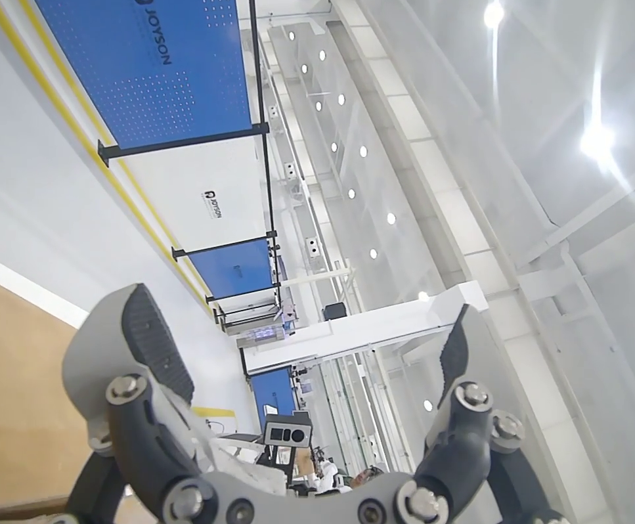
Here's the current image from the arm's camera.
What is the distance between the camera and the surface at (351, 346)?
(A) 8.5 ft
(B) 18.8 ft
Answer: (B) 18.8 ft
Where along the depth axis is the surface at (237, 96), counting from the camera?
(A) 6.7 ft
(B) 13.3 ft
Answer: (A) 6.7 ft
Which is at less depth: the surface at (281, 80) or the surface at (467, 458)?
(A) the surface at (467, 458)
(B) the surface at (281, 80)
Answer: (A) the surface at (467, 458)
What's the distance from my viewpoint to the surface at (387, 505)?
Answer: 0.2 ft
Work out how far the surface at (534, 329) is from the camera's viewpoint.
(A) 3.5 ft
(B) 35.4 ft
(C) 16.4 ft
(D) 7.6 ft
Answer: (C) 16.4 ft
Report the point-to-point distance between the surface at (534, 329) and the surface at (467, 458).
(A) 10.6 ft
(B) 20.1 ft
Answer: (B) 20.1 ft
What is the distance between the camera and the surface at (55, 64)?
(A) 10.5 ft
(B) 5.4 ft
(C) 2.8 ft
(D) 20.5 ft
Answer: (B) 5.4 ft
